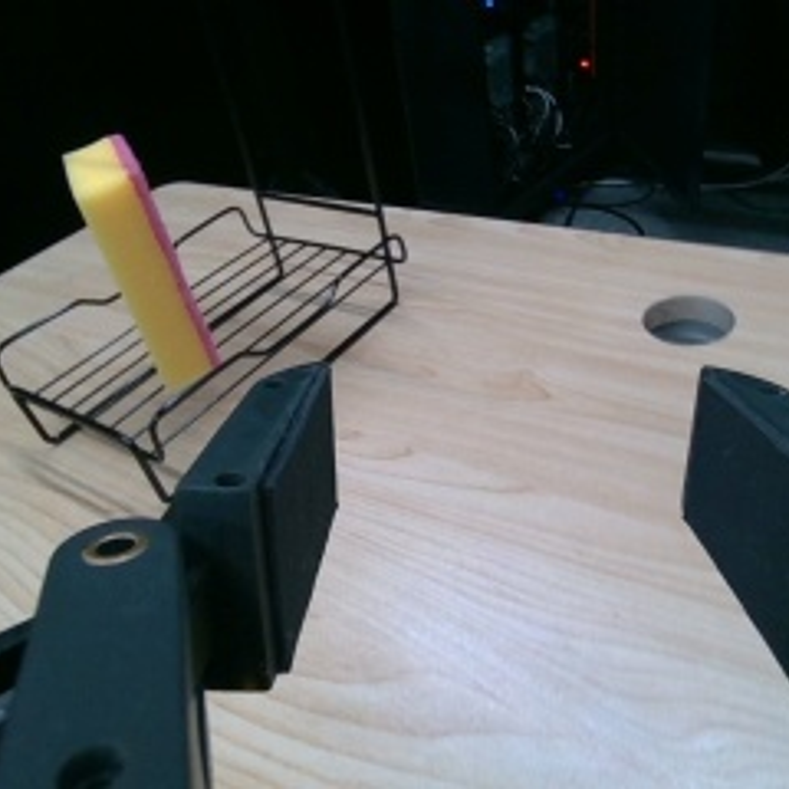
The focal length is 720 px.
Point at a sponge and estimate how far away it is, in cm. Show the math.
Location: (106, 182)
Edges: (115, 274), (171, 247)
Apparent span = sqrt((171 - 115)^2 + (274 - 247)^2) = 62 px
Actual span ≈ 2.8 cm
Depth = focal length * actual span / apparent span = 720 * 2.8 / 62 = 32.5 cm
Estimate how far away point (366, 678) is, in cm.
26.3
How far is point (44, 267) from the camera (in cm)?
60.2
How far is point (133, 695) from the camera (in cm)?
5.0
